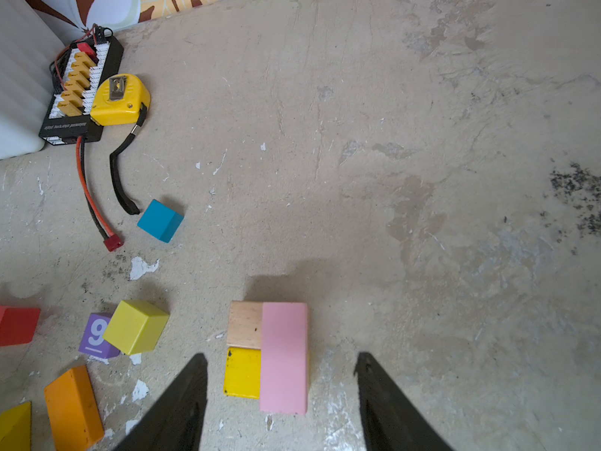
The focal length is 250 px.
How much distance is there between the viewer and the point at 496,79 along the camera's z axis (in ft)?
0.84

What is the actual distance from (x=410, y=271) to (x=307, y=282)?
8.4cm

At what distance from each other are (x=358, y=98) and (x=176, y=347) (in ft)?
0.92

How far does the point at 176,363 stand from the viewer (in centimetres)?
20.6

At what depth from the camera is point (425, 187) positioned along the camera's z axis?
23.2cm

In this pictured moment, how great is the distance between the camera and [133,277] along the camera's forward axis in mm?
231

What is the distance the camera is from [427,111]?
0.25 m

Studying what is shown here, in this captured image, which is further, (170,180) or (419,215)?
(170,180)

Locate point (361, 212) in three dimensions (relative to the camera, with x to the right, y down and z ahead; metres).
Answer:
(0.052, -0.010, 0.230)

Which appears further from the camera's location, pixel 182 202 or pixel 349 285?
pixel 182 202

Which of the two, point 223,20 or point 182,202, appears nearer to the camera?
point 182,202

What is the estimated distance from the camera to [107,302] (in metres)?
0.23

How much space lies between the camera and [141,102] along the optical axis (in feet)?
0.90

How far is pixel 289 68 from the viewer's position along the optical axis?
28.6 centimetres

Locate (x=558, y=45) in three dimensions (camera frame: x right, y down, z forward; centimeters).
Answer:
(24.4, -16.2, 26.3)

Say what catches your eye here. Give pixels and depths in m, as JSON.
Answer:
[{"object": "charging board", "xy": [77, 89], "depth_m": 0.280}, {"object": "pink bar", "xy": [283, 357], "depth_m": 0.160}, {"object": "red-black lead", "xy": [92, 199], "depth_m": 0.260}, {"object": "tan cube", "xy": [244, 324], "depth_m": 0.182}, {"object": "yellow arch", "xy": [241, 373], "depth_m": 0.173}, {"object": "yellow tape measure", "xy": [120, 100], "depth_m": 0.267}]

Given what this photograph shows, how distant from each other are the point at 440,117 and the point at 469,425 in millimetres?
233

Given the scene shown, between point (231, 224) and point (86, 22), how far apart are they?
398mm
